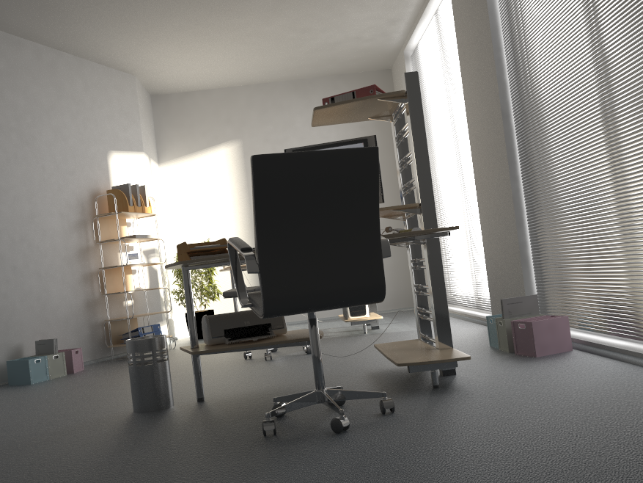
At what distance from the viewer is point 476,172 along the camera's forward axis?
5.18 m

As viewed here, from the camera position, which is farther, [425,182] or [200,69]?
[200,69]

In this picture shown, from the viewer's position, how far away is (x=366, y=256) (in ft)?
8.21

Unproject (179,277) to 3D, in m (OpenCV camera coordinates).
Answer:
(-1.60, 0.41, 7.29)

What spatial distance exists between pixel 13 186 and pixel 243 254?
12.7 ft

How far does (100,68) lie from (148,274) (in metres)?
2.19

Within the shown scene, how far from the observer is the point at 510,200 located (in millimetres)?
4500

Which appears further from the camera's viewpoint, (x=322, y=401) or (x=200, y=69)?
(x=200, y=69)

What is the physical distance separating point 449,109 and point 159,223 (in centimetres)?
357

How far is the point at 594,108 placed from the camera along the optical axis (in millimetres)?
3352

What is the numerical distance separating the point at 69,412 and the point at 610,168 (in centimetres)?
311

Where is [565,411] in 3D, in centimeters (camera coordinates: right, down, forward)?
(87, 61, 235)

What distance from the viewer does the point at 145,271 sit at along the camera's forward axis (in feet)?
22.6

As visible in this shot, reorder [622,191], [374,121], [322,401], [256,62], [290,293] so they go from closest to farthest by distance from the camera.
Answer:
[290,293] < [322,401] < [622,191] < [256,62] < [374,121]

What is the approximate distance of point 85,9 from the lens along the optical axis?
539cm

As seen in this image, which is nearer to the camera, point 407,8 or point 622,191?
point 622,191

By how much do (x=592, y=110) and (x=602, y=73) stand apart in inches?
8.0

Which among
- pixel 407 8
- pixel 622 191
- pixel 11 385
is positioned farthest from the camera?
pixel 407 8

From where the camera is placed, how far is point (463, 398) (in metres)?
2.74

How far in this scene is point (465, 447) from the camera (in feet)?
6.72

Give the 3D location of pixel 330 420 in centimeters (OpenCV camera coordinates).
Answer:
(4, 72, 261)

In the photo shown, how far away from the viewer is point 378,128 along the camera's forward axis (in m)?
8.09

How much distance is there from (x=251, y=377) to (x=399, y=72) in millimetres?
4814
